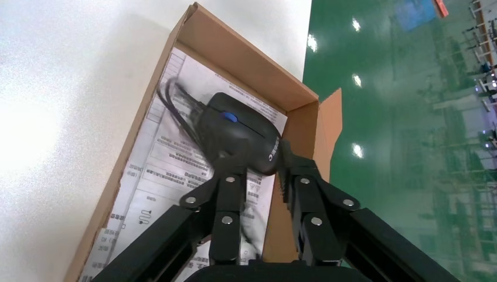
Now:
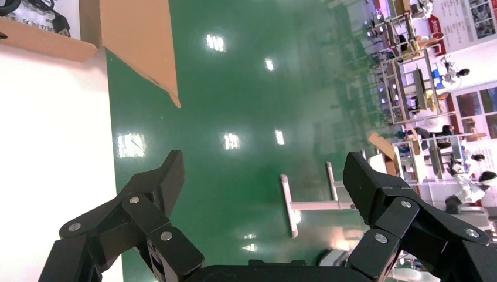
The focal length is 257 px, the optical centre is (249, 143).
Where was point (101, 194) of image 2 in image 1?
out of view
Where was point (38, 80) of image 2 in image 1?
out of view
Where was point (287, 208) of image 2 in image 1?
out of view
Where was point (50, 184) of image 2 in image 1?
out of view
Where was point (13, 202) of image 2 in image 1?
out of view
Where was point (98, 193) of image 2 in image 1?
out of view
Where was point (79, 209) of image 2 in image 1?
out of view
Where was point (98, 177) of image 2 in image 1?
out of view
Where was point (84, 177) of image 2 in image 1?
out of view
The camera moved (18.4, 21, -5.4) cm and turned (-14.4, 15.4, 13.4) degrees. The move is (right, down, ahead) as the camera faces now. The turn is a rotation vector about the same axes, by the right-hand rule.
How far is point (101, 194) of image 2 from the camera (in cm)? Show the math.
Same point in image 1: out of view, so can't triangulate
Depth by eye ≈ 33.2 cm
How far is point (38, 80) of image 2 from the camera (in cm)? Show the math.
Same point in image 1: out of view, so can't triangulate
Depth by eye ≈ 30.1 cm
